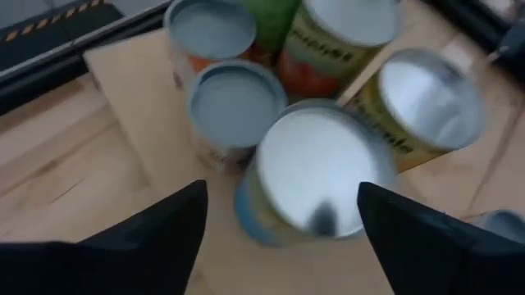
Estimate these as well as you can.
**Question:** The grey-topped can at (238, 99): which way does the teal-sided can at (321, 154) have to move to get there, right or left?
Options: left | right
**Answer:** left

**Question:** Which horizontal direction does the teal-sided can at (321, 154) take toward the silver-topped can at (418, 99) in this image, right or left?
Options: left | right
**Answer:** right

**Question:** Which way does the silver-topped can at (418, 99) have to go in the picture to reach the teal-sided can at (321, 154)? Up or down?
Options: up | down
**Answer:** down

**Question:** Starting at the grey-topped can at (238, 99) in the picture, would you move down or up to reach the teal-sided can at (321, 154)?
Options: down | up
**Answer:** down

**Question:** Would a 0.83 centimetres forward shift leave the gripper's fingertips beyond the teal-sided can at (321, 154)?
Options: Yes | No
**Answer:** No

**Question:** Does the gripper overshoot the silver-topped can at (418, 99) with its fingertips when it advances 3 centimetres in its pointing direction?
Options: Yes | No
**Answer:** No

